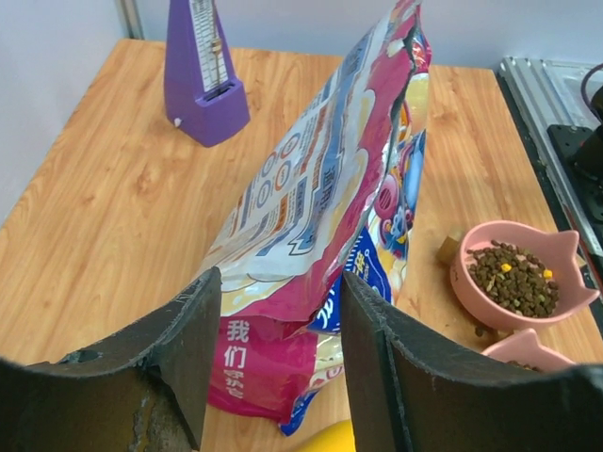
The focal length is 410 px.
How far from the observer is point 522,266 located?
17.90 inches

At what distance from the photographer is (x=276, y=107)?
2.174ft

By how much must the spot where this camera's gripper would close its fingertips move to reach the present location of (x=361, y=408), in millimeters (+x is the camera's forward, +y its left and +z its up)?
(-44, -24, -28)

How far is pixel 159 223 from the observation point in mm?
503

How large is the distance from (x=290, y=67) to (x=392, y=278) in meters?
0.53

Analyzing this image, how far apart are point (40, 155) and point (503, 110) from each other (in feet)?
2.39

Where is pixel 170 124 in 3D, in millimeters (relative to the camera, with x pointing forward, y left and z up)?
(617, 202, 155)

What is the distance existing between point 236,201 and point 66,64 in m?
0.34

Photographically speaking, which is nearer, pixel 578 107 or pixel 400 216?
pixel 400 216

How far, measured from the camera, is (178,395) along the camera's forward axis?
8.4 centimetres

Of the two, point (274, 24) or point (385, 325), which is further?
point (274, 24)

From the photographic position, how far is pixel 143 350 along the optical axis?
2.94 inches

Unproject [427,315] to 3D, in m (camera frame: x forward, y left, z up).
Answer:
(0.456, -0.139, -0.100)

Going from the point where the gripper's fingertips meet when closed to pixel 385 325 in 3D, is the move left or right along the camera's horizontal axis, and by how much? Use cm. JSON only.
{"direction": "right", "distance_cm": 2.7}

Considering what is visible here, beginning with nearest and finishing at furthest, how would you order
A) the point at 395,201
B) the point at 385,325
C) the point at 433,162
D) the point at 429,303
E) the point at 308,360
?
the point at 385,325, the point at 308,360, the point at 395,201, the point at 429,303, the point at 433,162

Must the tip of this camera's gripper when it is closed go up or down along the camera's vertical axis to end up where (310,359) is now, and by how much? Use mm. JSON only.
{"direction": "down", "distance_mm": 77}

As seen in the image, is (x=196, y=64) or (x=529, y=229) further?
(x=196, y=64)

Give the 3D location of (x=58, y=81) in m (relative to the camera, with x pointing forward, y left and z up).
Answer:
(0.577, 0.355, 0.211)

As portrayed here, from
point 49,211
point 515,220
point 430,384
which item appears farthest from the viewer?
point 515,220

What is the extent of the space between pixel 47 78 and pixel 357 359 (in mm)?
623

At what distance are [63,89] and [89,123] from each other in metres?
0.06

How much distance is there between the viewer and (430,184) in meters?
0.58

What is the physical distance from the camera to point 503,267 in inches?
17.72

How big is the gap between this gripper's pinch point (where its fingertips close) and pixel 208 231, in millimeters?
369

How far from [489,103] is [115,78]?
643 mm

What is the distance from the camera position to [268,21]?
0.77 meters

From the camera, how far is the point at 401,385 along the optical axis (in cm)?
7.4
